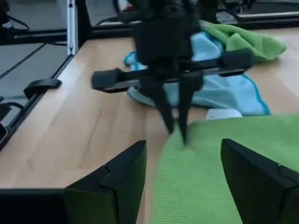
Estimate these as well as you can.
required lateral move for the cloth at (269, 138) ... Right.
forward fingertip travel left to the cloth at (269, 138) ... 12.3 centimeters.
